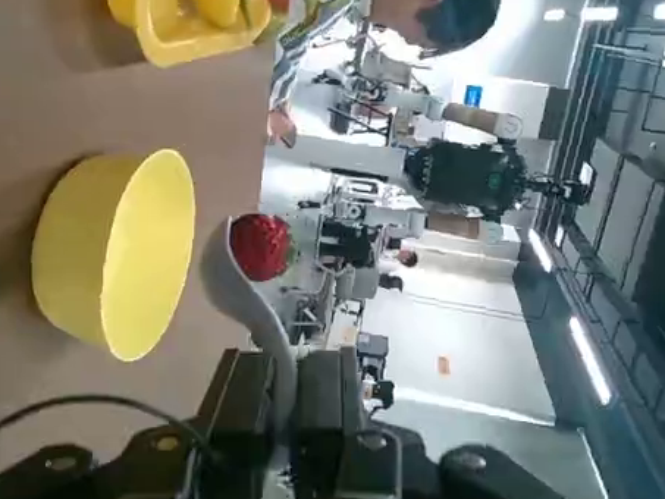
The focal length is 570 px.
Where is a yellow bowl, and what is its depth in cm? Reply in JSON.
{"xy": [84, 269], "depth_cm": 26.4}
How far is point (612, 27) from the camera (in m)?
6.524
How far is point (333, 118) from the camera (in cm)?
640.1
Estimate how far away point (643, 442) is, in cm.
453.7
